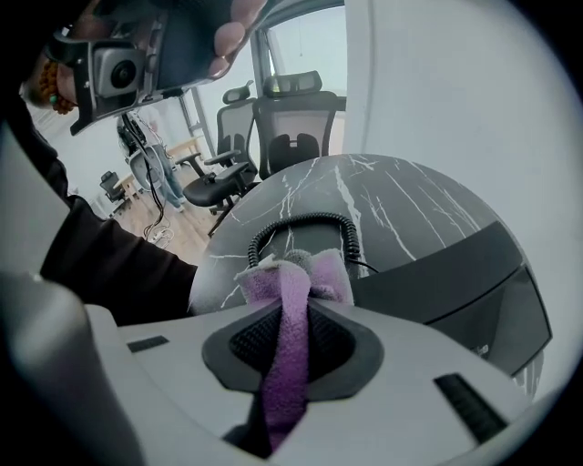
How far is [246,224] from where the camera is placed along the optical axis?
222 mm

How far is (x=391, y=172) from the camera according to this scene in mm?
327

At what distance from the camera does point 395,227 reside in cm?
19.3

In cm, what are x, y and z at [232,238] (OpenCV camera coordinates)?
(-9.8, 1.1, 20.3)

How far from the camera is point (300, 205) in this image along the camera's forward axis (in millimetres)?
246

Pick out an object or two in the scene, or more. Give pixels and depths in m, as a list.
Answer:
- cloth (290,299): 0.098 m

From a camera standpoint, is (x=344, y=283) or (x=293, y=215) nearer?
(x=344, y=283)

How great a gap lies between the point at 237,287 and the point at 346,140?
840 millimetres

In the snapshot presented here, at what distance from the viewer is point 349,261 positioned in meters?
0.162

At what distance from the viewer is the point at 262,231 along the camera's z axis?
19.1 centimetres

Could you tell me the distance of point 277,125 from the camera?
72.1 cm

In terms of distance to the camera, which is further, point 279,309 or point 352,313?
point 279,309

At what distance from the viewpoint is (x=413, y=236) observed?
0.584ft

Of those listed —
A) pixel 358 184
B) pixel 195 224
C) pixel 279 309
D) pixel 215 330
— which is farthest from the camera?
pixel 195 224

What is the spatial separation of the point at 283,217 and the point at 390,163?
415 mm

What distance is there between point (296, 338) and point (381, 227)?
19.3 cm

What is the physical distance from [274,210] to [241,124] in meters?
1.066

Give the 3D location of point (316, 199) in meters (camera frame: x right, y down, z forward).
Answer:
(0.039, -0.061, 0.254)
